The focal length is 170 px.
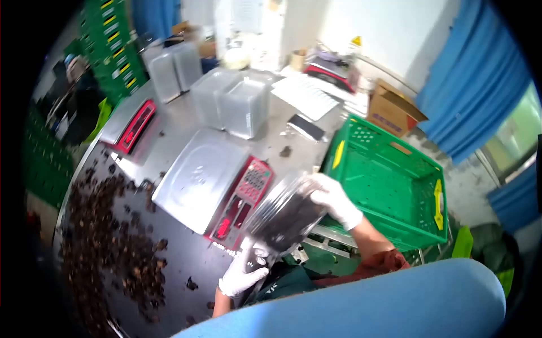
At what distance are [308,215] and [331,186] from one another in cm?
7.6

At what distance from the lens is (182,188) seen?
1.445ft

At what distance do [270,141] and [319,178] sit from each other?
366 mm

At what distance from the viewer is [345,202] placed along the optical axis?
340mm

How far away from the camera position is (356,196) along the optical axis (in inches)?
27.61

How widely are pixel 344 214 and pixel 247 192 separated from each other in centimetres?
30.0

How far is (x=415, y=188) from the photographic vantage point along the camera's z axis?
762 millimetres

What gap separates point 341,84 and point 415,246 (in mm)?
906

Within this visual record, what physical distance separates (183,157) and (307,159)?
1.464 feet

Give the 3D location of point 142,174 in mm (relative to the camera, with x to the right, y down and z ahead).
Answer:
(-576, 4, 512)

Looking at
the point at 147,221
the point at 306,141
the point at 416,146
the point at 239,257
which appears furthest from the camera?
the point at 416,146

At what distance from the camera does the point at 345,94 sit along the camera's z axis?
0.843 meters

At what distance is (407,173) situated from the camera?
78.6cm

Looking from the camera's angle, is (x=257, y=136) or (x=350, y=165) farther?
(x=350, y=165)

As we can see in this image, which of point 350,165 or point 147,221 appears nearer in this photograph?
point 147,221

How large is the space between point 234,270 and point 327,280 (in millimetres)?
193

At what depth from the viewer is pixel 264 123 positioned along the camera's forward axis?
26.38 inches

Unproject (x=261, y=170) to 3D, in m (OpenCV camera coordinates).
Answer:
(-0.084, -0.010, 0.557)

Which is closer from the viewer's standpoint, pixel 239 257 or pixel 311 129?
pixel 239 257

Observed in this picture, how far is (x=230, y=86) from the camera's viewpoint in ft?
1.683

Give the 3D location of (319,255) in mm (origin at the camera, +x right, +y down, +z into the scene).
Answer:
(235, 607, 1179)

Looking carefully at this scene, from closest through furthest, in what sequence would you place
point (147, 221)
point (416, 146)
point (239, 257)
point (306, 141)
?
point (239, 257) → point (147, 221) → point (306, 141) → point (416, 146)

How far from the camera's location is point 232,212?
0.483 metres
